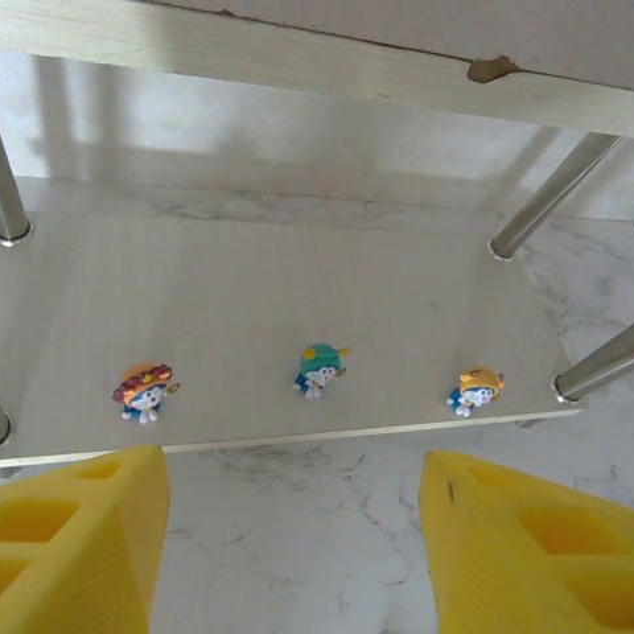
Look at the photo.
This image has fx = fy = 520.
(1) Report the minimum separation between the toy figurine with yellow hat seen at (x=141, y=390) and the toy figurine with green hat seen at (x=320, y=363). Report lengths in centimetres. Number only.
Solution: 9
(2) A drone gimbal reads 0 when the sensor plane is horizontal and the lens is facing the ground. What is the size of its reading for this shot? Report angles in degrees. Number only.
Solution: 38
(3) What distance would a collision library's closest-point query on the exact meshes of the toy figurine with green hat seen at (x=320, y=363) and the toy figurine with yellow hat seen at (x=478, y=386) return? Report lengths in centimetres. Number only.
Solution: 9
